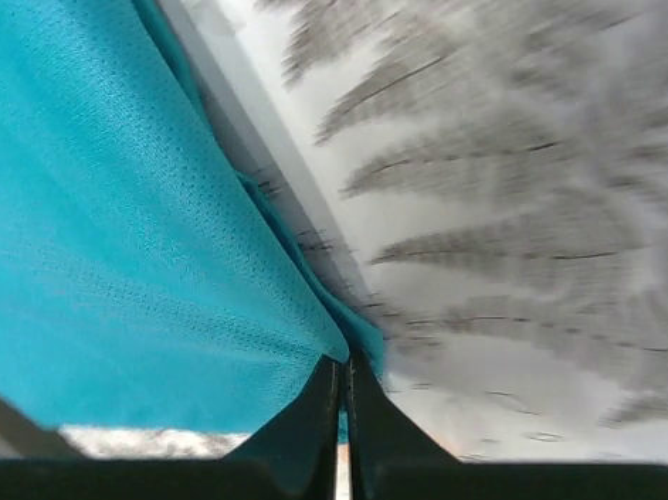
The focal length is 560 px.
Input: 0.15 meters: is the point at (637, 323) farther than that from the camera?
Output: no
